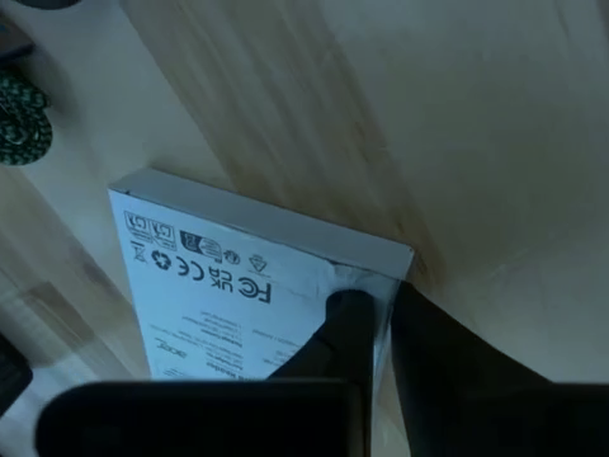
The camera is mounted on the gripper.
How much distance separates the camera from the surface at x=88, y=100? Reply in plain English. Roughly 9.8 centimetres from the viewpoint.
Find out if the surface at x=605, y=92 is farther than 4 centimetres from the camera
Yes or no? Yes.
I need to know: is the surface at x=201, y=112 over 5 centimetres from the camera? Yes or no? Yes.
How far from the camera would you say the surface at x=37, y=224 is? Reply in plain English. 13.3 centimetres from the camera.
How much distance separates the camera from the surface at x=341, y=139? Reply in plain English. I'd estimate 7.5 centimetres.
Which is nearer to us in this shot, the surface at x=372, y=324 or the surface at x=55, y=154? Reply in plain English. The surface at x=372, y=324 is closer.
